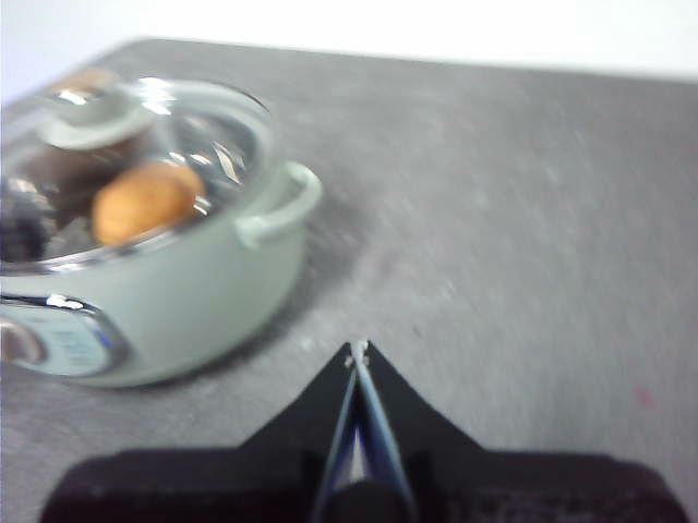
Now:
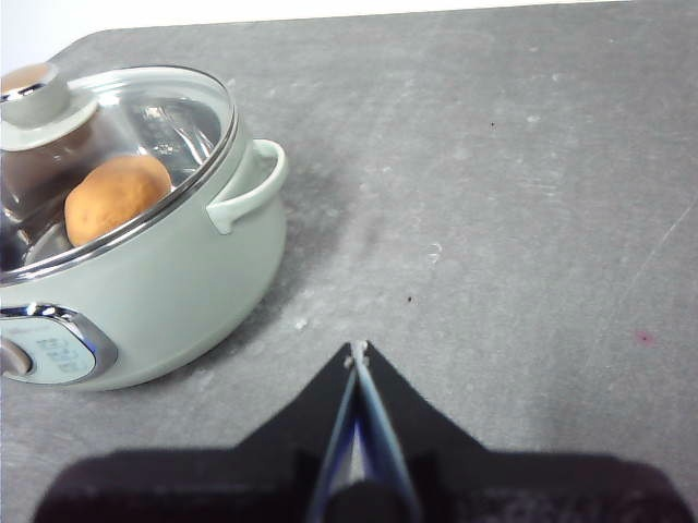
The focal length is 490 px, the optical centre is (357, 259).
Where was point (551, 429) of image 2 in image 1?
hidden
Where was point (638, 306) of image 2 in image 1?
[641, 367]
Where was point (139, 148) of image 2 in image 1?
[175, 156]
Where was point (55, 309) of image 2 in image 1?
[77, 303]
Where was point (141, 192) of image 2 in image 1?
[171, 198]
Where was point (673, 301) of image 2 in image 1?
[676, 366]
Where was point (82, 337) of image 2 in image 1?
[98, 333]
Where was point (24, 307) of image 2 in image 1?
[45, 298]
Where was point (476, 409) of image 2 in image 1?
hidden
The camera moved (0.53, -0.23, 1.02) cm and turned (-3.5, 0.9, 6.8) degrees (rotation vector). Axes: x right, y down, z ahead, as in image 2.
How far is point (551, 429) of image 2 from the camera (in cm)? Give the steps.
Same point in image 1: hidden, so can't triangulate
Estimated depth ≈ 29.5 cm
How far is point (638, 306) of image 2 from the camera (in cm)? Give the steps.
Same point in image 1: (641, 367)
Lens distortion: small
Corrected for the turn = (641, 367) rotated by (3.5, -0.9, -6.8) degrees = (637, 302)
Parallax in y = 302 - 306 = -4 px, too small to triangulate
Estimated depth ≈ 34.0 cm
